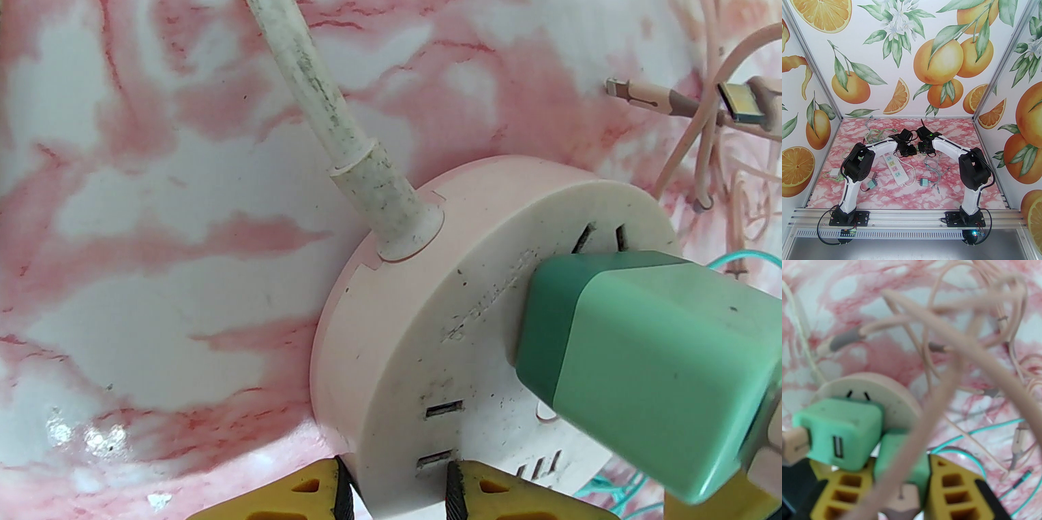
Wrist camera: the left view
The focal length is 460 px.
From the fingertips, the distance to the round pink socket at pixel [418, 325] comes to 4 cm.
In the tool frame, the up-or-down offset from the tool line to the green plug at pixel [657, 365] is 4 cm up.
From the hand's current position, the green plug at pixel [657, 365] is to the right.
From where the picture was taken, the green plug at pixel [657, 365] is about 6 cm away.
